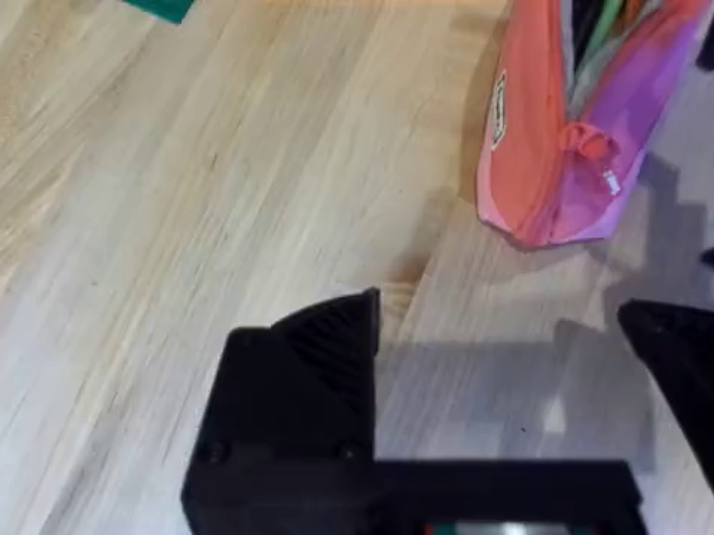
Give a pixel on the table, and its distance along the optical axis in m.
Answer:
[131,223], 0.336 m

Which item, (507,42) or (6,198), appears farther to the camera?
(6,198)

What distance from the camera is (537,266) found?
0.30 meters

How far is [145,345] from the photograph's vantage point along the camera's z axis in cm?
31.7

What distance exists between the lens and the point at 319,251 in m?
0.32

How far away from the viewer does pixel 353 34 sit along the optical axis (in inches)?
13.77

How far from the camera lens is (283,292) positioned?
0.32 meters

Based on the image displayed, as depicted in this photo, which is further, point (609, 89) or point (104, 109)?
point (104, 109)

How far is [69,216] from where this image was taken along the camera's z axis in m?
0.34

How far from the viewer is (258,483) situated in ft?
0.34

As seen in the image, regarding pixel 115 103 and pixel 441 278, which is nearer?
pixel 441 278

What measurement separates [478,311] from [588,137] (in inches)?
4.43

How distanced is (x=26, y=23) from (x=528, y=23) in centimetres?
33.2

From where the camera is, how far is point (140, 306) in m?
0.32

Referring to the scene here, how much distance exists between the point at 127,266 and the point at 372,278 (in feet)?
0.48

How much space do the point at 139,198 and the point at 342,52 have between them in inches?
6.17

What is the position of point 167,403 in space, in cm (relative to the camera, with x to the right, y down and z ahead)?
(-10.6, 7.6, 30.8)

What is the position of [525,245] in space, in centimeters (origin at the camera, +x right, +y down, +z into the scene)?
(9.7, -1.2, 30.7)
